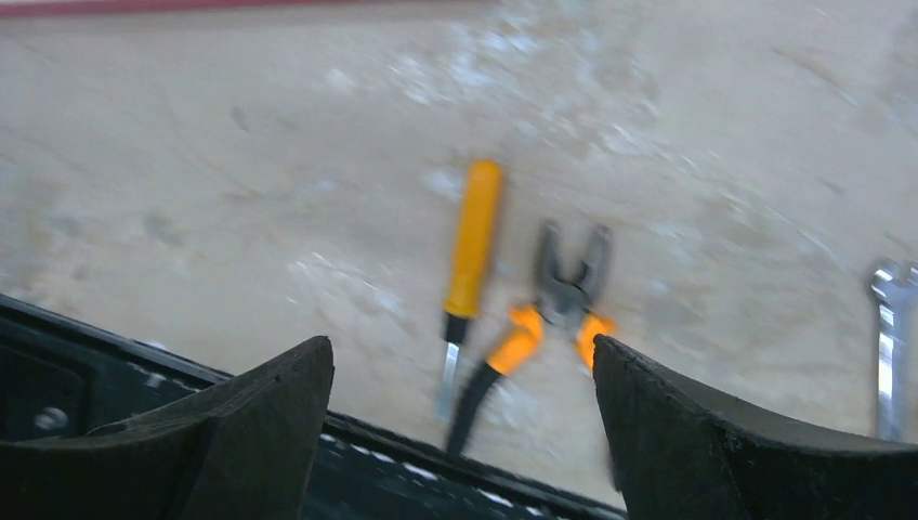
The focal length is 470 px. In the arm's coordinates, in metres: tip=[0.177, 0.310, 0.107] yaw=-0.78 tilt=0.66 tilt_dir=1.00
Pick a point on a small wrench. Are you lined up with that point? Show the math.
Small wrench: pixel (893, 326)
Spot straight below the gripper: (492, 288)
Error right in the picture ≈ 0.185 m
Error up in the picture ≈ -0.012 m
Picture right, in the arm's axes = (cos(yaw), sin(yaw)) = (cos(-0.78), sin(-0.78)) = (0.711, -0.703)
Picture up, in the arm's axes = (-sin(yaw), cos(yaw)) = (0.703, 0.711)
Move = error right × picture right + error up × picture up = 0.185 × (0.711, -0.703) + (-0.012) × (0.703, 0.711) = (0.123, -0.139) m
Goal = tip + move = (0.177, 0.310) + (0.123, -0.139) = (0.300, 0.171) m
Length of the move = √(0.123² + (-0.139)²) = 0.186 m
Lined up (within 0.02 m)? 0.186 ≥ 0.02, so no
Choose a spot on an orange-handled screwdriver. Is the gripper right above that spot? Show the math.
Orange-handled screwdriver: pixel (473, 239)
Spot straight below the gripper: (492, 288)
Error right in the picture ≈ -0.008 m
Error up in the picture ≈ 0.026 m
Picture right, in the arm's axes = (cos(yaw), sin(yaw)) = (cos(-0.78), sin(-0.78)) = (0.711, -0.703)
Picture up, in the arm's axes = (-sin(yaw), cos(yaw)) = (0.703, 0.711)
Move = error right × picture right + error up × picture up = -0.008 × (0.711, -0.703) + 0.026 × (0.703, 0.711) = (0.013, 0.024) m
Goal = tip + move = (0.177, 0.310) + (0.013, 0.024) = (0.190, 0.334) m
Length of the move = √(0.013² + 0.024²) = 0.027 m
Lined up (within 0.02 m)? 0.027 ≥ 0.02, so no
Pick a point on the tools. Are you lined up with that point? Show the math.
Tools: pixel (449, 371)
Spot straight below the gripper: (492, 288)
Error right in the picture ≈ -0.023 m
Error up in the picture ≈ -0.045 m
Picture right, in the arm's axes = (cos(yaw), sin(yaw)) = (cos(-0.78), sin(-0.78)) = (0.711, -0.703)
Picture up, in the arm's axes = (-sin(yaw), cos(yaw)) = (0.703, 0.711)
Move = error right × picture right + error up × picture up = -0.023 × (0.711, -0.703) + (-0.045) × (0.703, 0.711) = (-0.048, -0.016) m
Goal = tip + move = (0.177, 0.310) + (-0.048, -0.016) = (0.129, 0.294) m
Length of the move = √((-0.048)² + (-0.016)²) = 0.051 m
Lined up (within 0.02 m)? 0.051 ≥ 0.02, so no
